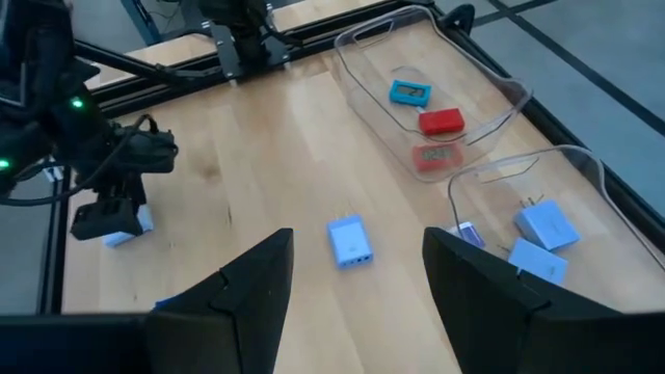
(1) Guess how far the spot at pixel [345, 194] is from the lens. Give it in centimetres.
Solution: It's roughly 48.6 centimetres from the lens.
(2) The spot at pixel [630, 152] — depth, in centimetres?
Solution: The depth is 148.7 centimetres.
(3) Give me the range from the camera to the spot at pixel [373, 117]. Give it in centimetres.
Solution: Close to 55.7 centimetres.
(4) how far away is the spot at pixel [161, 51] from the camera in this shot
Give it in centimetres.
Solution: It's 70.4 centimetres away.
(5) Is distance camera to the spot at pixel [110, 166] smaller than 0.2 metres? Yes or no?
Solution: No
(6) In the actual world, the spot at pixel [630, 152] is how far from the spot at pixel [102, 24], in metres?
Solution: Looks like 2.969 metres.
